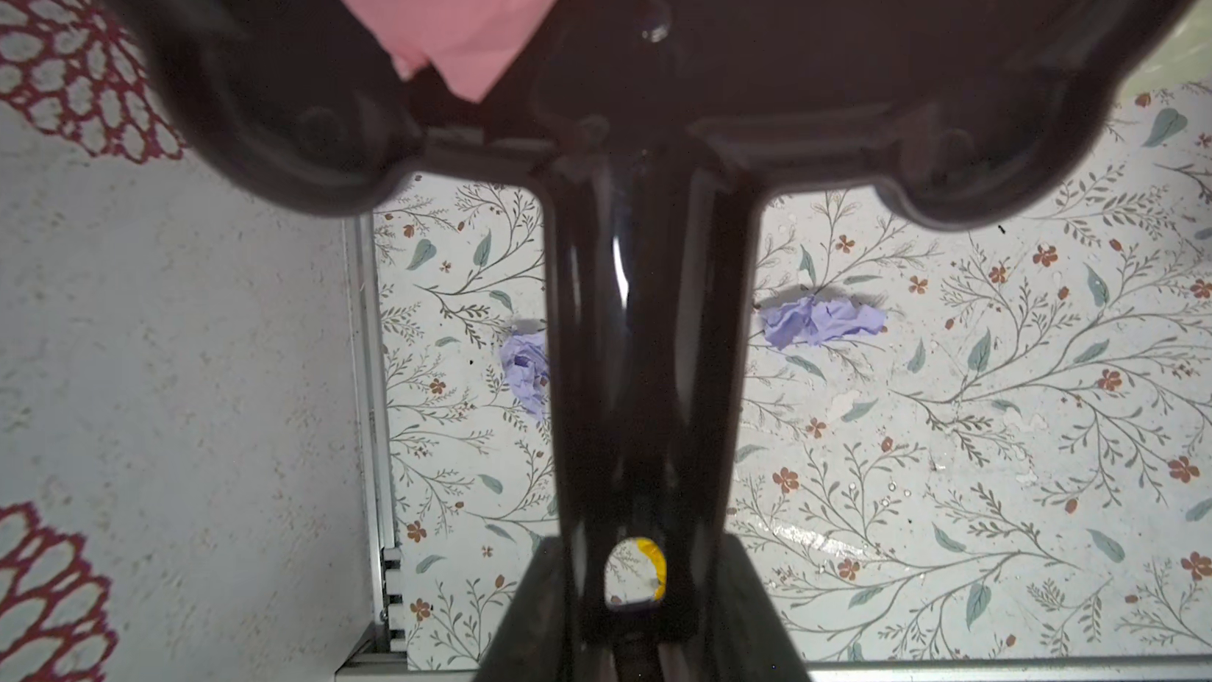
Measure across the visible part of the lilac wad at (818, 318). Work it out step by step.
Real span ≈ 9.0 cm
Opposite edges: (764, 328), (876, 308)
Span in the image = √((876 − 764)² + (328 − 308)²) = 114 px
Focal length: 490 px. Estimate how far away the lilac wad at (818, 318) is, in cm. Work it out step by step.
Depth = focal length × real span ÷ span in the image = 490 × 9.0 ÷ 114 = 38.7 cm
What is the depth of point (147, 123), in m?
0.355
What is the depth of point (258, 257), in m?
0.430
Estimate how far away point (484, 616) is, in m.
0.435
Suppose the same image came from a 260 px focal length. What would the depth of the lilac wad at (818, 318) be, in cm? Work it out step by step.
Depth = focal length × real span ÷ span in the image = 260 × 9.0 ÷ 114 = 20.5 cm
